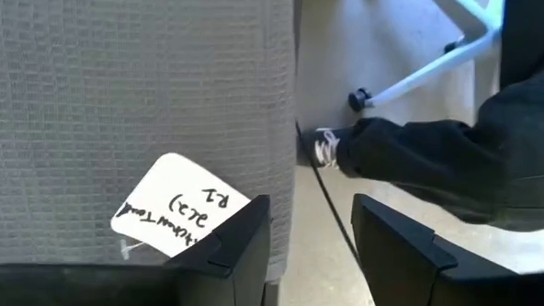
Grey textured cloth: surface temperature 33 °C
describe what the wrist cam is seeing Black gripper jaws are at the bottom of the frame, with a grey textured cloth surface on the left and a white handwritten tag lying on it. On the right, someone's leg in dark trousers and a dark shoe with pale laces is over a light floor. Part of a chair base with a black caster shows at the top right.
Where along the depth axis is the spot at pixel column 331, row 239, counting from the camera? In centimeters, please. Its depth is about 94.1 centimetres.
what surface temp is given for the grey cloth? The grey cloth's surface temperature is given as 33 °C.
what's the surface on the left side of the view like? grey waffle-textured fabric
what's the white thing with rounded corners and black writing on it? It's a tag or label with handwriting on it.
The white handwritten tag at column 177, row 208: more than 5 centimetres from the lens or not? yes
